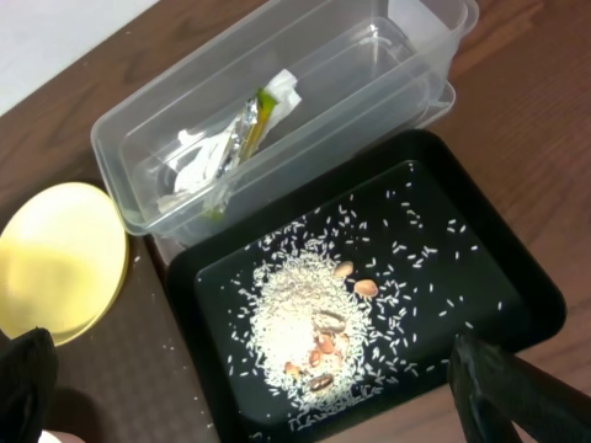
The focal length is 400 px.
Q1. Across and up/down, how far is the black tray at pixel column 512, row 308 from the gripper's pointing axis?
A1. Right by 8.0 inches and down by 4.6 inches

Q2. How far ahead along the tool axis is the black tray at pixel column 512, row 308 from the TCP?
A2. Approx. 7.0 inches

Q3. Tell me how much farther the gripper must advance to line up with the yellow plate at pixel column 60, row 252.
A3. Approx. 12.9 inches

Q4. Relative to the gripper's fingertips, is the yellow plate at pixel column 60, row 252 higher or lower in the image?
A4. Higher

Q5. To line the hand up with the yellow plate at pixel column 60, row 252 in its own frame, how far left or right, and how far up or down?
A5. Left by 8.5 inches and down by 6.1 inches

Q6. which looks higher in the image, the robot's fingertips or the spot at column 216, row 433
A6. The robot's fingertips

